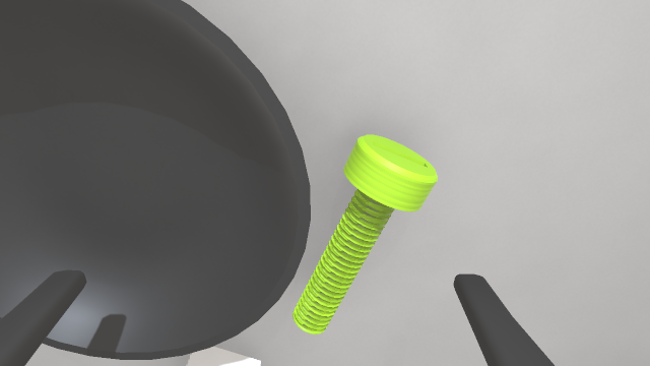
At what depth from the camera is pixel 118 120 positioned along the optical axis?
10.4 cm

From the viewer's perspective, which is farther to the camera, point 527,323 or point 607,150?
point 527,323

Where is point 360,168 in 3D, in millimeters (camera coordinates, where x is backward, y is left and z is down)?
(-95, -8, -4)

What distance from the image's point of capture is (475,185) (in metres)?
0.117

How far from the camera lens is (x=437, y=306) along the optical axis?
137 mm

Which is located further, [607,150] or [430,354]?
[430,354]

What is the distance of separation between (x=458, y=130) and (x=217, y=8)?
7.1 cm

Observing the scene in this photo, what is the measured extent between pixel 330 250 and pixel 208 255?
0.038 meters

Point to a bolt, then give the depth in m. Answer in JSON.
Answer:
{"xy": [363, 222], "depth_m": 0.104}

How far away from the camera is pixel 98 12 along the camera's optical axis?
0.085 meters

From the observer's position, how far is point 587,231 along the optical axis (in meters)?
0.124

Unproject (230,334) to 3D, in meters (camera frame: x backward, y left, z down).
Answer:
(-0.112, 0.027, 0.043)

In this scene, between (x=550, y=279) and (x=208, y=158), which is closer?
(x=208, y=158)

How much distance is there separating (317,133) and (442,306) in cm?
7.6

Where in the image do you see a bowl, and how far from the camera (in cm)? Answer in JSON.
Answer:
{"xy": [143, 176], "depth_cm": 11.1}

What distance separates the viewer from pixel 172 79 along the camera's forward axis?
0.324 feet

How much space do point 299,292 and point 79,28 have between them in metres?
0.097

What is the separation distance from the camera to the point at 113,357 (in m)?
0.115

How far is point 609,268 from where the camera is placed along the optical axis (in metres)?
0.131
